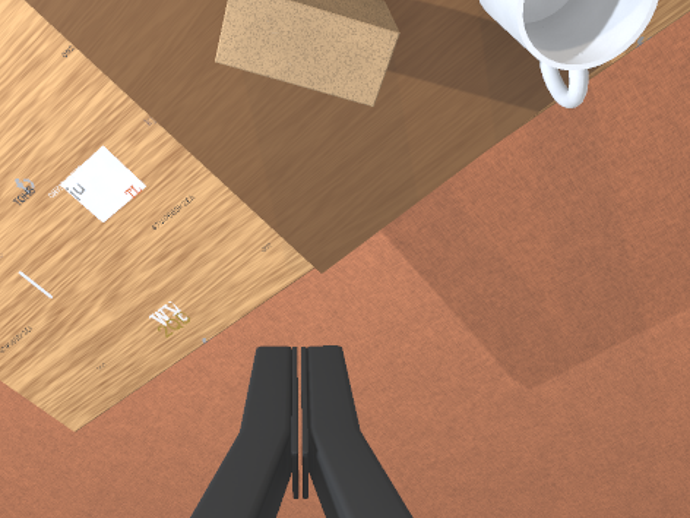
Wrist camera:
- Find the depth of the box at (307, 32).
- 34.5 centimetres
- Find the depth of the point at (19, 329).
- 56.2 centimetres
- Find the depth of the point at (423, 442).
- 165.6 centimetres
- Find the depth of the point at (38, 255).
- 52.0 centimetres
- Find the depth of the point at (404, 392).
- 155.9 centimetres
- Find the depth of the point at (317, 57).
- 35.3 centimetres
